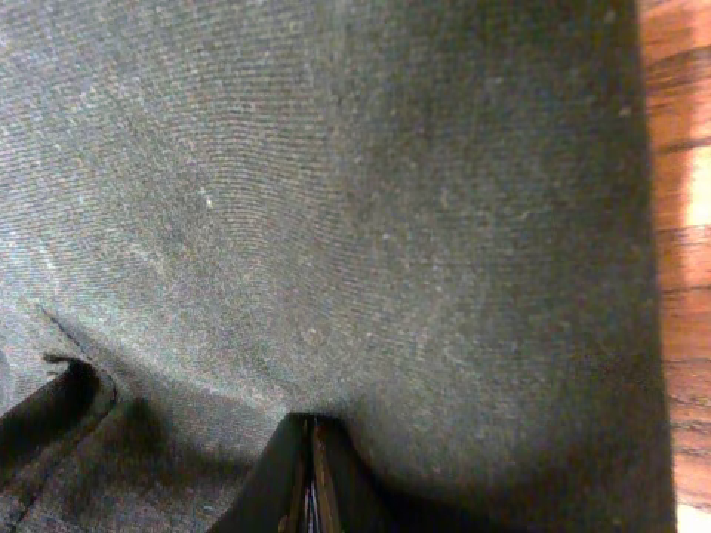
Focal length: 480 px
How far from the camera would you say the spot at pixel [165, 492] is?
10.6 centimeters
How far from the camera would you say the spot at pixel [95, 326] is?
10.1 centimeters
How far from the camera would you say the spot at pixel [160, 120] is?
7.1 centimeters
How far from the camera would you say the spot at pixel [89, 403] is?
11.6 centimeters
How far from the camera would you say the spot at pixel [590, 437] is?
7.2 centimeters
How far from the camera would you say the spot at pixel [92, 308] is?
9.7 centimeters
